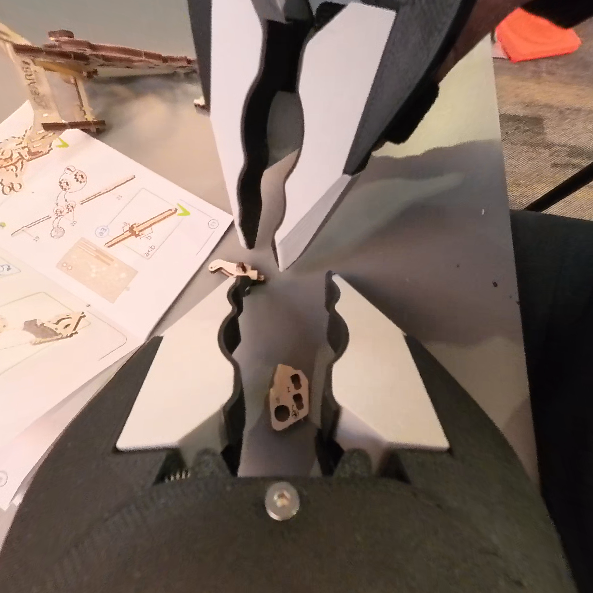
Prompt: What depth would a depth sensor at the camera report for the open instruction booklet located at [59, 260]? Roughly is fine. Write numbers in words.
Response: six inches

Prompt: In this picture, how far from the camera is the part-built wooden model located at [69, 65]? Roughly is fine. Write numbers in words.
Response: six inches

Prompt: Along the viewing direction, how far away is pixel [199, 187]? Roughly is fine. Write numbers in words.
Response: seven inches

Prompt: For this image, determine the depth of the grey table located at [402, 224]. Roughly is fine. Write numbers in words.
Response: seven inches

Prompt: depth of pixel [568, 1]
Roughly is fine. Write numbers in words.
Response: five inches

